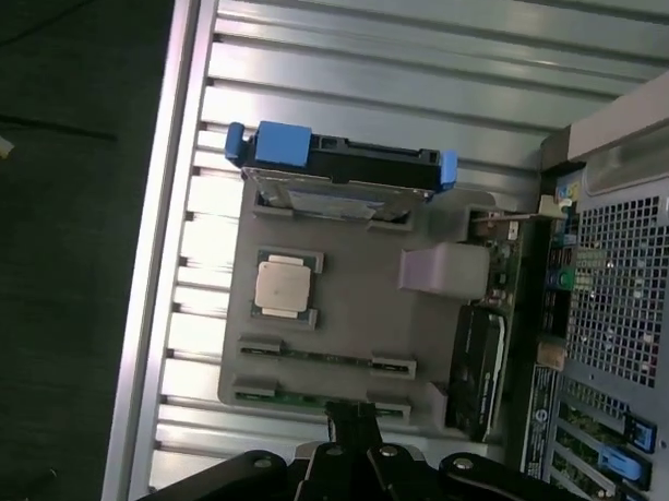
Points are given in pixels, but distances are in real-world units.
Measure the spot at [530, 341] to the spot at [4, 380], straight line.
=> Measured in 3D, the distance from the spot at [530, 341] to the spot at [4, 380] is 138.7 centimetres.
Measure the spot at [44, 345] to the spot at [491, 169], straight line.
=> Measured in 3D, the distance from the spot at [44, 345] to the spot at [491, 169] is 128.6 centimetres.
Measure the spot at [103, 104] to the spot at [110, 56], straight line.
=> Measured in 3D, the distance from the spot at [103, 104] to the spot at [110, 56] is 14.3 centimetres.
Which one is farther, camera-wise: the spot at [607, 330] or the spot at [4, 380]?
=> When the spot at [607, 330] and the spot at [4, 380] are compared by camera distance, the farther is the spot at [4, 380].
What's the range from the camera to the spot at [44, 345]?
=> From where the picture was taken, the spot at [44, 345] is about 117.9 centimetres away.
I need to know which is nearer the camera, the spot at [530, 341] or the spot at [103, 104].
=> Looking at the spot at [530, 341] and the spot at [103, 104], what sits nearer the lens is the spot at [530, 341].
